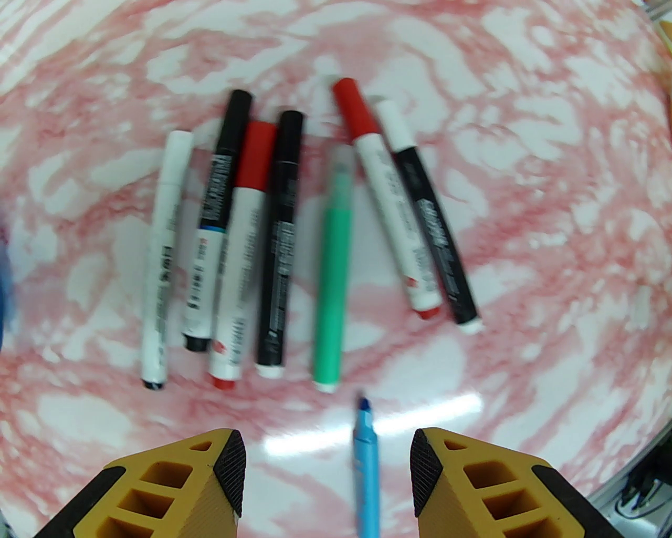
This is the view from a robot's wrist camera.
the green pen at (332, 298) camera depth (cm): 18.2
length of the green pen at (332, 298) (cm): 13.4
the green pen at (332, 298) width estimate (cm): 1.3
camera range to the blue pen at (367, 483) (cm): 18.7
